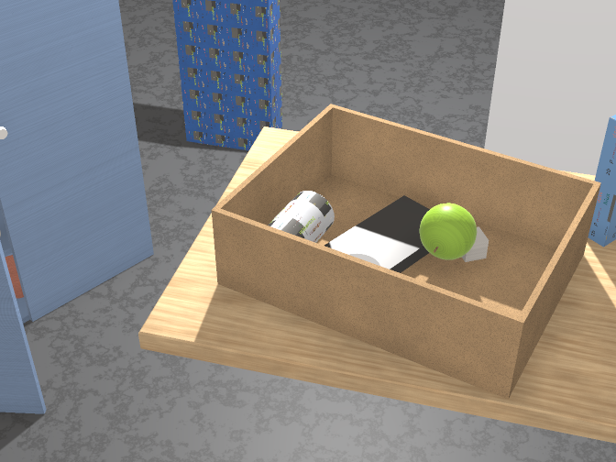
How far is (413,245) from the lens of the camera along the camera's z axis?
119.4 cm

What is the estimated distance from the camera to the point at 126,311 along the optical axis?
2332mm

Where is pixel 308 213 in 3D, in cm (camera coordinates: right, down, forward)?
(0.1, -2.3, 115.6)

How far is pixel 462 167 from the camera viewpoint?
4.037 feet

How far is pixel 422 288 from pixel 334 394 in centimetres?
116.4

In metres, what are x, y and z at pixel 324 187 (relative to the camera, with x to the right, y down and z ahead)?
(0.026, -0.065, 1.336)

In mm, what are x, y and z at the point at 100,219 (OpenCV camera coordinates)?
(-531, -29, 2309)

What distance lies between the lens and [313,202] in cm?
117.1

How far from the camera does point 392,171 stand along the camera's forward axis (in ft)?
4.261

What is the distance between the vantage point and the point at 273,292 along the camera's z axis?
112.1 centimetres

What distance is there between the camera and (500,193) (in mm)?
1221

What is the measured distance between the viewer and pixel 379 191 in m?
1.329

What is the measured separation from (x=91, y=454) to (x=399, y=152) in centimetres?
110.1

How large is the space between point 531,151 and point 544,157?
4.1cm

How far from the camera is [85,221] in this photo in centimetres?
227.6

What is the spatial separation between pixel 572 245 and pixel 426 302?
221 mm

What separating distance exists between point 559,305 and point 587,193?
5.94 inches

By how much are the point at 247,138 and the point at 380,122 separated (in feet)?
5.495
